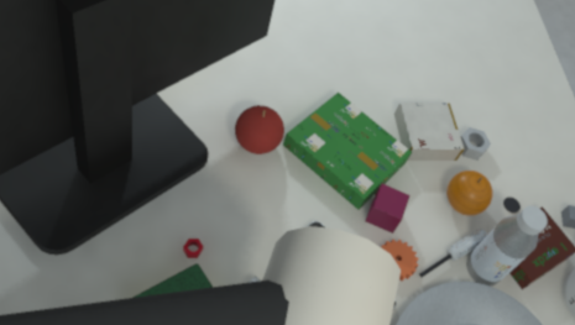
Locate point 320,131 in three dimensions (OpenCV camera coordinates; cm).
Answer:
(4.4, -4.0, 85.4)

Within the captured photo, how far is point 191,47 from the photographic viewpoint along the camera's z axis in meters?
0.764

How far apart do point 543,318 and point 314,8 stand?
558mm

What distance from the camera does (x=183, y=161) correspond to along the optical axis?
0.815 m

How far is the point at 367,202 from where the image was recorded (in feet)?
2.760

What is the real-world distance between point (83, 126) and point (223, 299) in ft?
1.165

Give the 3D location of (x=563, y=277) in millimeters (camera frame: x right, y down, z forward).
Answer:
(357, 150, 831)

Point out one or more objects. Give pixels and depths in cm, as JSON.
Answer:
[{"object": "monitor", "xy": [46, 36], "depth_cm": 59.4}, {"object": "nut", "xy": [477, 140], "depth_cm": 92.0}, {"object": "screwdriver", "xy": [459, 249], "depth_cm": 80.7}]

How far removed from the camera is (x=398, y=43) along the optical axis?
1.009 meters

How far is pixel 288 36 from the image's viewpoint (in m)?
0.973

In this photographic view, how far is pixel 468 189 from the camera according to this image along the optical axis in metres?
0.817

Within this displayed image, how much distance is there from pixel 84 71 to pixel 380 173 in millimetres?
382

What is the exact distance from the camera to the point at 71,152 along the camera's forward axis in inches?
31.30

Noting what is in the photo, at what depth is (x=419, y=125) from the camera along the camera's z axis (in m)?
0.888
